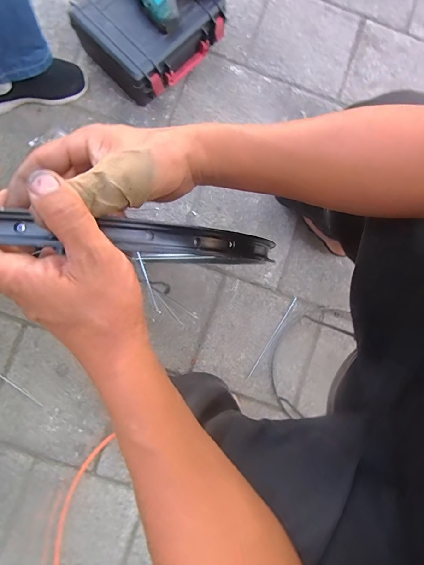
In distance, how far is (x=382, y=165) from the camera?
267 mm

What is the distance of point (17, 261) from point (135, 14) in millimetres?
699

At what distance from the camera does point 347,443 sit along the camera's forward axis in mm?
404

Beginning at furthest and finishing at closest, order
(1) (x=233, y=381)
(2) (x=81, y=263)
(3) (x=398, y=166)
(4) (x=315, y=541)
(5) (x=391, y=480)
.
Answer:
(1) (x=233, y=381) > (5) (x=391, y=480) > (4) (x=315, y=541) > (3) (x=398, y=166) > (2) (x=81, y=263)

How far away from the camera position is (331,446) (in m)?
0.409

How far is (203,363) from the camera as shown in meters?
0.776

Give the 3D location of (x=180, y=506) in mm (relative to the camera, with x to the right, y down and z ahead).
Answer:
(-20, 141, 237)

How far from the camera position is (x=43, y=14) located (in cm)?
82.0

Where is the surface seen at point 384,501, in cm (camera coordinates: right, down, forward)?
(16.5, 20.8, 35.4)

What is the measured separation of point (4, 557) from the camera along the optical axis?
0.714 m

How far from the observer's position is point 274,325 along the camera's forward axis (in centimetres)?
79.3

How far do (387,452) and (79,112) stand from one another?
2.779 feet

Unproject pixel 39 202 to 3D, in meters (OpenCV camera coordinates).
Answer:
(-0.109, -0.051, 0.224)

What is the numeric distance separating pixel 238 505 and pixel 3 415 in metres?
0.665

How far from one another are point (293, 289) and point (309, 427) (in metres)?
0.392

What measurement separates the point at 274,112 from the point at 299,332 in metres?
0.513

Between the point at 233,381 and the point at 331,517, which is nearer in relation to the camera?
the point at 331,517

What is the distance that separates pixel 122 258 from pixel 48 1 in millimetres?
946

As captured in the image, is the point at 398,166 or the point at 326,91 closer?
the point at 398,166

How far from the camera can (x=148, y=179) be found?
0.847ft

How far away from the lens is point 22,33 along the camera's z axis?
627 millimetres

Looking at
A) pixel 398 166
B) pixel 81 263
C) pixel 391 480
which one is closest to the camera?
pixel 81 263

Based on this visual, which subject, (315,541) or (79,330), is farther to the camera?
(315,541)
